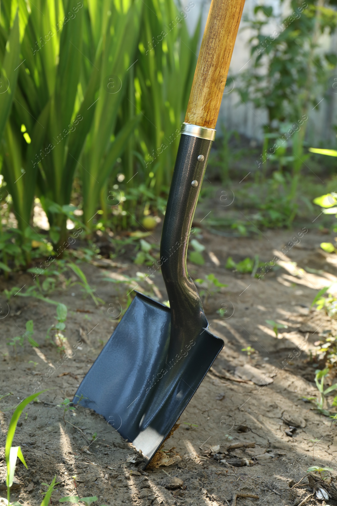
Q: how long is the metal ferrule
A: ~37 millimetres
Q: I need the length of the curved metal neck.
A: ~244 millimetres
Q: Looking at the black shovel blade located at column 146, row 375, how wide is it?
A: ~157 millimetres
